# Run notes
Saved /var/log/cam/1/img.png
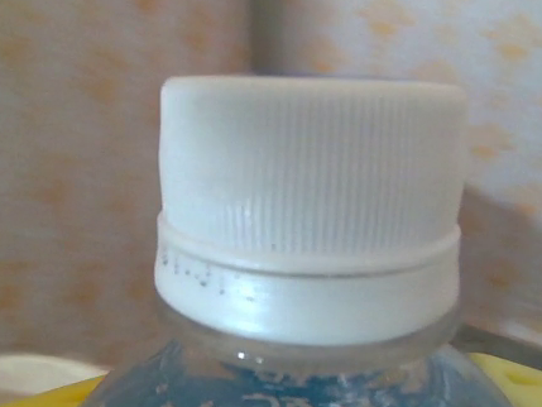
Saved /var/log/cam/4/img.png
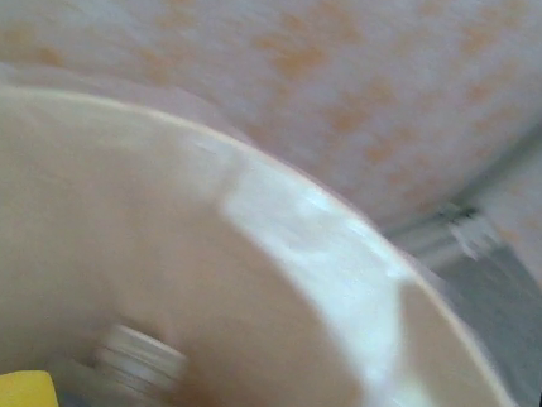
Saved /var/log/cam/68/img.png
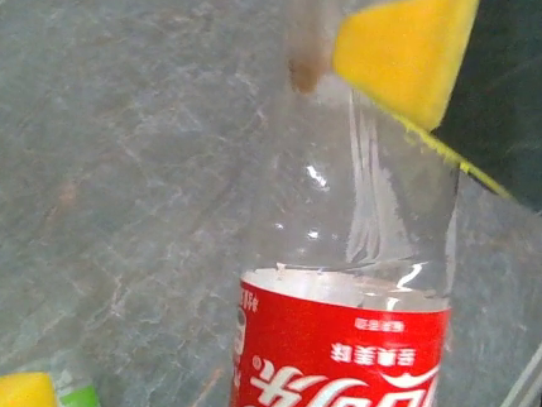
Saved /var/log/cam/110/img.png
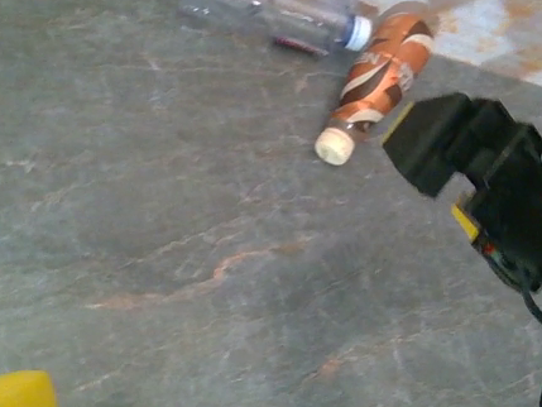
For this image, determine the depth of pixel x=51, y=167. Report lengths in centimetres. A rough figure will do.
38 cm

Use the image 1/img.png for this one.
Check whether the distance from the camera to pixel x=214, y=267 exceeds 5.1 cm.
Yes

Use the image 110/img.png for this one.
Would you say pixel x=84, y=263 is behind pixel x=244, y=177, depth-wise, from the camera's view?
No

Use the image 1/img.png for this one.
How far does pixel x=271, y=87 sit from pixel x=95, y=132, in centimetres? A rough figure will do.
41 cm

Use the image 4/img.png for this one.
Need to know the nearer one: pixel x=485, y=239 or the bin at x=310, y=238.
The bin at x=310, y=238

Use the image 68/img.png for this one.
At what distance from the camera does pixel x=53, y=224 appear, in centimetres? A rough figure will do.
35 cm

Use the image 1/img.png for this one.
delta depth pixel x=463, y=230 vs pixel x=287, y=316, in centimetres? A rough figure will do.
59 cm

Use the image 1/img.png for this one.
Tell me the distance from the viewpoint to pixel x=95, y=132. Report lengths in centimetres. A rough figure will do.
44 cm

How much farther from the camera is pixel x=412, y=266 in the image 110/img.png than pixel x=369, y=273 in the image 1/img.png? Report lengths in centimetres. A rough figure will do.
37 cm

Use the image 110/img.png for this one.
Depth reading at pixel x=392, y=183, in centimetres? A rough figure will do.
47 cm

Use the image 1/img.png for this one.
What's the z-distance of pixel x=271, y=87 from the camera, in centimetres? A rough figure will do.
6 cm

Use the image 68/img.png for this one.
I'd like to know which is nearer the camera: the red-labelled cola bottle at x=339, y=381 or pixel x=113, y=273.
The red-labelled cola bottle at x=339, y=381

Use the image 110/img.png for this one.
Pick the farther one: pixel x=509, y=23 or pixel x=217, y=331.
Pixel x=509, y=23

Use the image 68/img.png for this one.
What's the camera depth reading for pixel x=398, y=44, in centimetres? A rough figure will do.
12 cm

